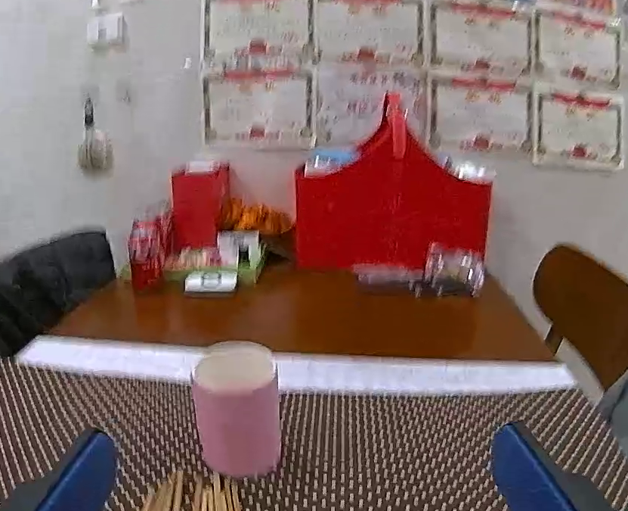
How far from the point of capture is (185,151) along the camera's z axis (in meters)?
1.137

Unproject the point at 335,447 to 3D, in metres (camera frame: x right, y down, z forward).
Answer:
(0.023, 0.202, 0.465)

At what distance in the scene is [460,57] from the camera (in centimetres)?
102.2

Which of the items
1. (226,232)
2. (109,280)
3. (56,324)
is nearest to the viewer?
(56,324)

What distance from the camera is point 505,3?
96.6 cm

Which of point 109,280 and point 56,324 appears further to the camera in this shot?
point 109,280

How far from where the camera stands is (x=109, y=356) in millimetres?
626

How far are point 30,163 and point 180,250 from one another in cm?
59.2

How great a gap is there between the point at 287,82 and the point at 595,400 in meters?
1.257

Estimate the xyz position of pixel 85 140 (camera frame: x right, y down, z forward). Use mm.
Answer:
(-617, -324, 1140)

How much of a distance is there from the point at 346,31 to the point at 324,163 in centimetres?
34.2

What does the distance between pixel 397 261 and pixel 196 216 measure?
45.3 cm

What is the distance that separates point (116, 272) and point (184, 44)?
1.908 ft

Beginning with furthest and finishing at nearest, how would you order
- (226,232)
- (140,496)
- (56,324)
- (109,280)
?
(226,232) > (109,280) > (56,324) > (140,496)

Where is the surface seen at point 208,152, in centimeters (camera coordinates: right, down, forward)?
(-26.1, -26.0, 113.4)

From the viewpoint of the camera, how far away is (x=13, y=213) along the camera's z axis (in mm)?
1218

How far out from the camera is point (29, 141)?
1147 millimetres

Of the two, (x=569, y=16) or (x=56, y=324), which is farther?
(x=569, y=16)

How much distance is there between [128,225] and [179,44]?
50.3cm

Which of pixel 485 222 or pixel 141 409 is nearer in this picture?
pixel 141 409

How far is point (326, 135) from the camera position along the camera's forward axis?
1106 mm

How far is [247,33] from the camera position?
1038 millimetres

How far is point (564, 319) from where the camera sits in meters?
0.889
